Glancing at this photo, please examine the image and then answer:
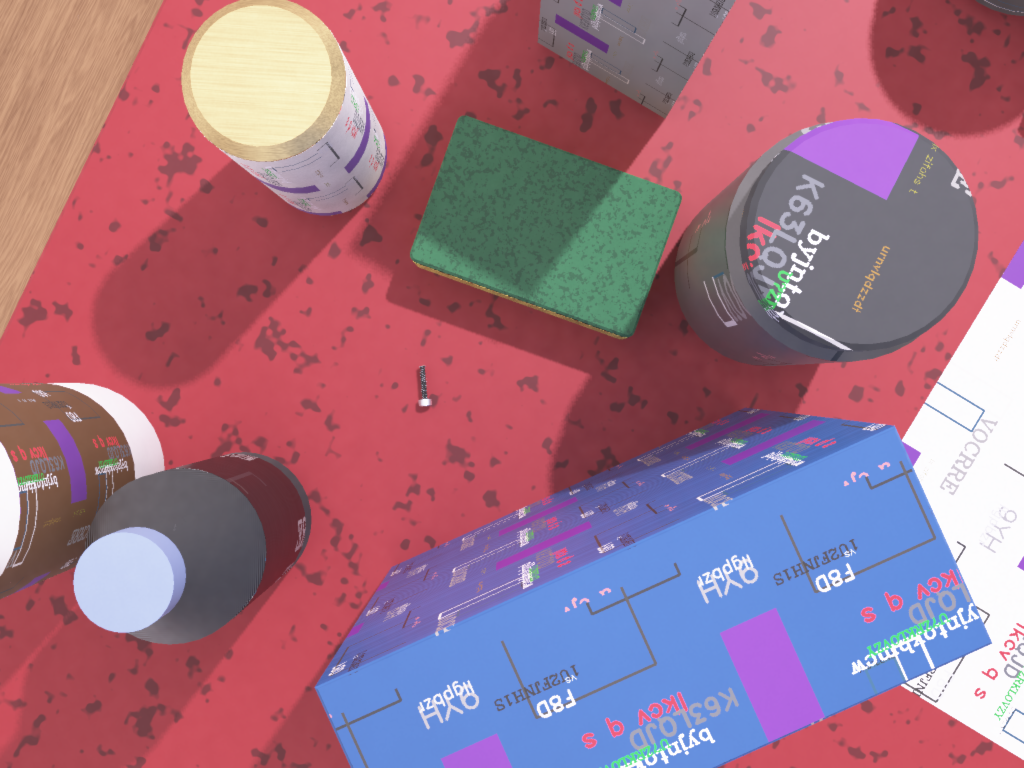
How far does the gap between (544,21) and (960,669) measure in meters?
0.33

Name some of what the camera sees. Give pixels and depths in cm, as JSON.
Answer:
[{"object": "can", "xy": [285, 105], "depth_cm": 37.6}, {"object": "box", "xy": [662, 609], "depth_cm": 31.0}]

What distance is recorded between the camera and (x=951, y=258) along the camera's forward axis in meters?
0.36

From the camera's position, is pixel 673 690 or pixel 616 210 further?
pixel 616 210

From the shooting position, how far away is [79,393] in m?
0.47

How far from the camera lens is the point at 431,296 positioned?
0.51 meters

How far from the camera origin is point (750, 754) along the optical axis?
0.51 metres

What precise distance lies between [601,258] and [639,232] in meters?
0.02

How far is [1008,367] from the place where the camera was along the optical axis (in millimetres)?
510

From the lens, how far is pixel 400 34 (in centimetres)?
51.0

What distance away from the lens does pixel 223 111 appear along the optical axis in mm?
376

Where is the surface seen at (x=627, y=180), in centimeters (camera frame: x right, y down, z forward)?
(4.7, -8.3, 48.1)

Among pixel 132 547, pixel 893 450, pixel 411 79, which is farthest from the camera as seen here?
pixel 411 79

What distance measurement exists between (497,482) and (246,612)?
122 millimetres

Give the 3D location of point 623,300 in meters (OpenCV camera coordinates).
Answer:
(0.045, -0.034, 0.481)

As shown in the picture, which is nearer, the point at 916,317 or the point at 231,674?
the point at 916,317

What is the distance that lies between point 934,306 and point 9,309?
1.17m

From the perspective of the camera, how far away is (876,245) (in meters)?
0.36
